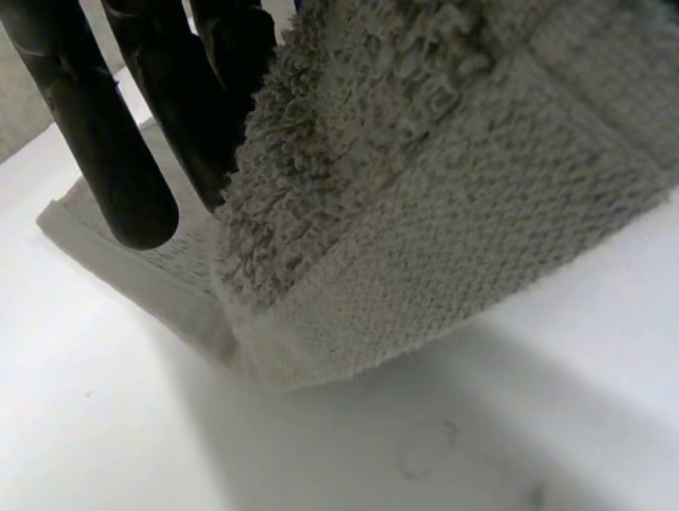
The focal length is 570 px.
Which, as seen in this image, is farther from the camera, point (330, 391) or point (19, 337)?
point (19, 337)

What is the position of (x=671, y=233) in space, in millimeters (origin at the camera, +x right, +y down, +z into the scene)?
(88, -6, 155)

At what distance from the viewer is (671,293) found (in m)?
0.143

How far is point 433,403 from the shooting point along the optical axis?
0.496 ft

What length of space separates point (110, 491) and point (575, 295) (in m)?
0.154

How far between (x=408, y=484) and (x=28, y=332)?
0.734 feet

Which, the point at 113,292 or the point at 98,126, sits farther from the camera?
the point at 113,292

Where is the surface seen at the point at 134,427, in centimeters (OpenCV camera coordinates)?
(-7.2, 6.0, 19.6)

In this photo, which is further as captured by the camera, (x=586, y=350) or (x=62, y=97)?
(x=586, y=350)

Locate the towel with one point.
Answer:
(460, 168)

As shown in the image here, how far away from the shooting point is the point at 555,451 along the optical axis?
130 mm

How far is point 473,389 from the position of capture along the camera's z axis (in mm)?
149

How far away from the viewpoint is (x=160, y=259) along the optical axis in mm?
261

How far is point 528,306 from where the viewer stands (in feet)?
0.520

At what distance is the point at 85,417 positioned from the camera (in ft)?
0.694

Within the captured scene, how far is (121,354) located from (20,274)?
0.484ft

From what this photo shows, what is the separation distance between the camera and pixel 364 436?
0.503 ft
